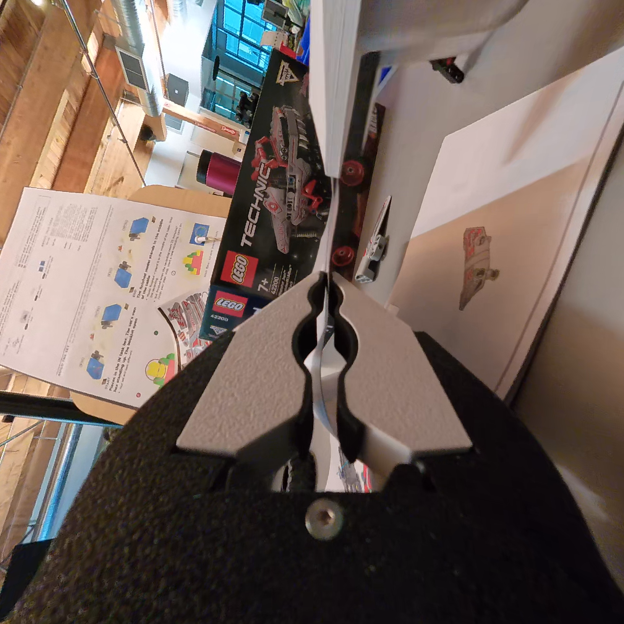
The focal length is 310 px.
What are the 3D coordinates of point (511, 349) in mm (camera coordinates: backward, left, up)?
(-136, -92, -17)

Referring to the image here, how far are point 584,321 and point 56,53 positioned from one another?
5633mm

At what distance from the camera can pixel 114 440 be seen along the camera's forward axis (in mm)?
68

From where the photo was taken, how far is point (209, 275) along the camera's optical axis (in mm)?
437

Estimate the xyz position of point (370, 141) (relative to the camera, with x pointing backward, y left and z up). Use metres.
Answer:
(-0.353, -0.070, 0.199)

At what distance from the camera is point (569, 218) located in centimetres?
12.5

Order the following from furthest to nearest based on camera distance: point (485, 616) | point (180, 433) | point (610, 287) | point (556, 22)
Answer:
point (556, 22), point (610, 287), point (180, 433), point (485, 616)

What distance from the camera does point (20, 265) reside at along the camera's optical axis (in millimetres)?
518

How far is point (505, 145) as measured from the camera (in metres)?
0.17

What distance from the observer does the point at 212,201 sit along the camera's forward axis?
452 millimetres

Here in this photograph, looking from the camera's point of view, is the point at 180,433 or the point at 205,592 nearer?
the point at 205,592

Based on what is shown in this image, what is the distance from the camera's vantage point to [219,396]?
0.08m

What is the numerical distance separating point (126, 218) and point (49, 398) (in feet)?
1.71

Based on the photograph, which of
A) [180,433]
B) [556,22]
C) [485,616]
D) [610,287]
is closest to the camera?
[485,616]

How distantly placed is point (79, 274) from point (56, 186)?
19.007ft

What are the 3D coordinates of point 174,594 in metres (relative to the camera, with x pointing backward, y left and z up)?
(-0.044, 0.018, -0.039)

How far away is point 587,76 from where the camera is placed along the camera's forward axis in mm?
131

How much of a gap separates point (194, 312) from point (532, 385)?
0.39m

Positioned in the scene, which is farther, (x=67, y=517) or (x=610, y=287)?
(x=610, y=287)

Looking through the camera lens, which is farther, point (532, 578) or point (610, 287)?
point (610, 287)

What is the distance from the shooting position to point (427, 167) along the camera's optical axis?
24.5 cm

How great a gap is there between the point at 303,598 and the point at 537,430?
0.12m

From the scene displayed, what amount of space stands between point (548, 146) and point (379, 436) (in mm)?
166
